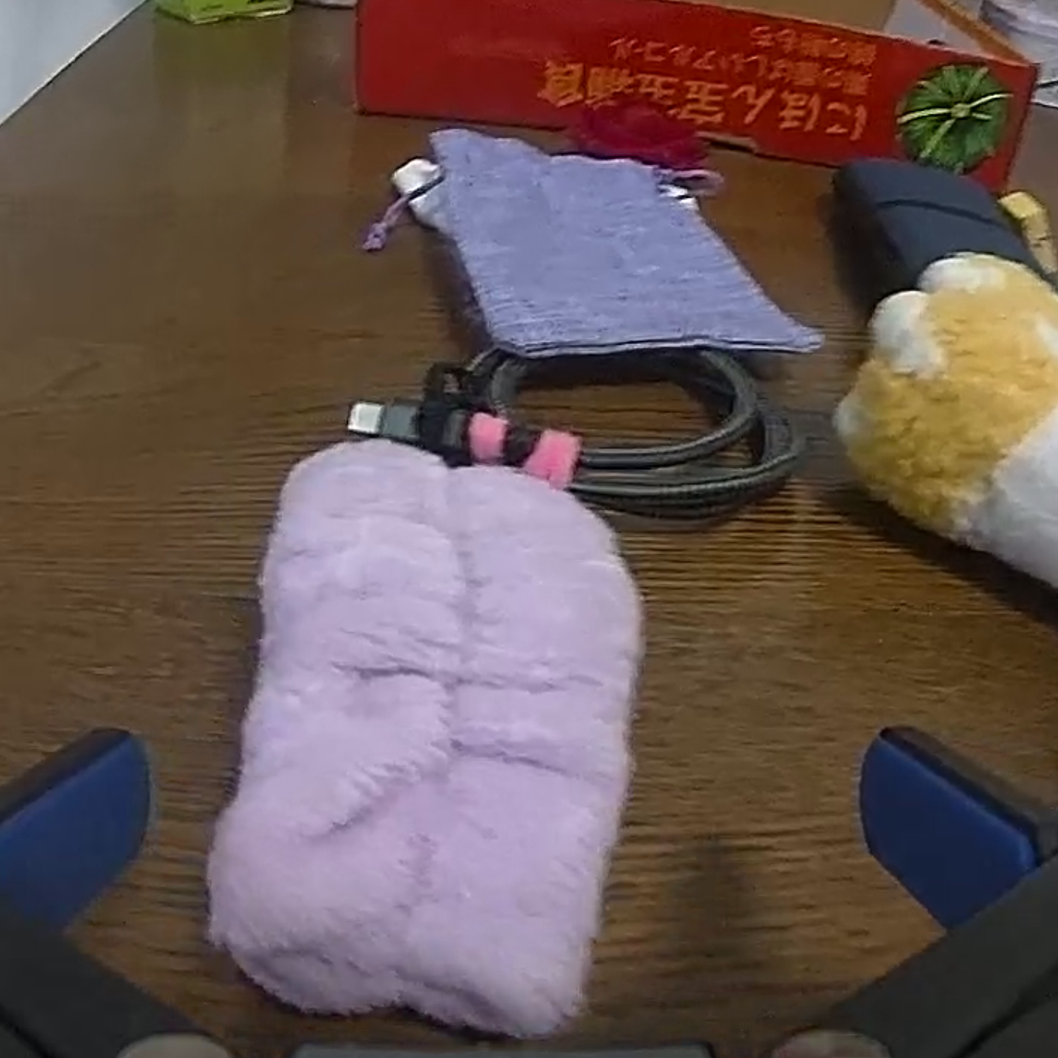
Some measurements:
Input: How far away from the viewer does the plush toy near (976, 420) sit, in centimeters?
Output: around 23.6cm
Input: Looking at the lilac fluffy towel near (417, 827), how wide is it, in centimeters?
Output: around 5.2cm
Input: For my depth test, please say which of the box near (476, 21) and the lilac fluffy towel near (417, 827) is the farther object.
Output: the box
